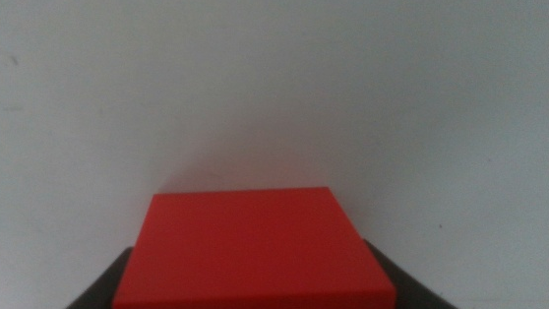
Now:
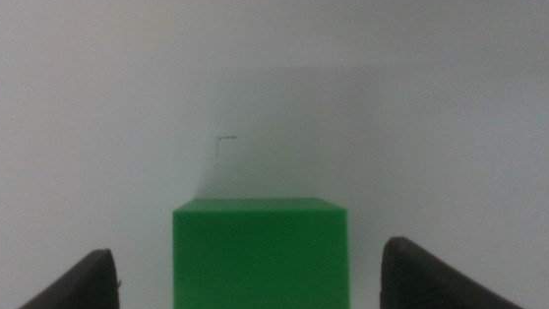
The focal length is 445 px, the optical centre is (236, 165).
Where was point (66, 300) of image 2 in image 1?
on the gripper
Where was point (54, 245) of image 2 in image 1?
out of view
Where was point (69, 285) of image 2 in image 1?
on the gripper
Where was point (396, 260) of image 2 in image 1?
on the gripper
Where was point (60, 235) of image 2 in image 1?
out of view
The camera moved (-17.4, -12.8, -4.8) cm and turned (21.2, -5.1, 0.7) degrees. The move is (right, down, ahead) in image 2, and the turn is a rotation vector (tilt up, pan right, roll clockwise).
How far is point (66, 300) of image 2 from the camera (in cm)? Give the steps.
Match in image 1: it moves with the camera, so can't triangulate
Estimated depth ≈ 9.1 cm
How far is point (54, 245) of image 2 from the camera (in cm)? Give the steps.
Match in image 1: out of view, so can't triangulate
Estimated depth ≈ 16.9 cm
